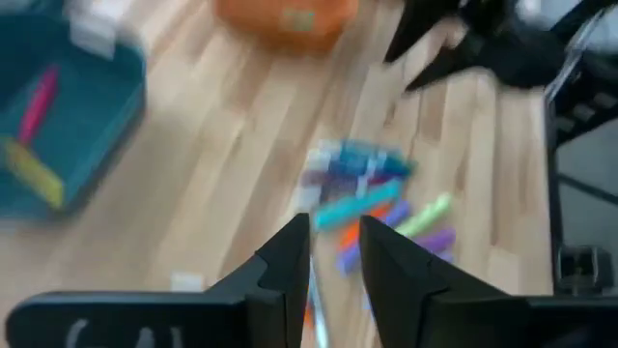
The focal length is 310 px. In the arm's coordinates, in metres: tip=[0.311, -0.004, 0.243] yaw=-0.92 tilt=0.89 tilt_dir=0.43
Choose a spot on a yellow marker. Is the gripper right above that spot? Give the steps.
Yellow marker: pixel (33, 173)
Going straight down, the gripper lands at: (261, 309)
Gap right in the picture ~ -0.235 m
Gap up in the picture ~ 0.115 m
Picture right, in the arm's axes = (cos(yaw), sin(yaw)) = (cos(-0.92), sin(-0.92)) = (0.606, -0.796)
Picture up, in the arm's axes = (-sin(yaw), cos(yaw)) = (0.796, 0.606)
Move = gap right * picture right + gap up * picture up = -0.235 * (0.606, -0.796) + 0.115 * (0.796, 0.606) = (-0.051, 0.257) m
New position = tip + move = (0.311, -0.004) + (-0.051, 0.257) = (0.260, 0.253) m
Length of the move = sqrt((-0.051)**2 + 0.257**2) = 0.262 m
Lined up (within 0.02 m)? 0.262 >= 0.02, so no
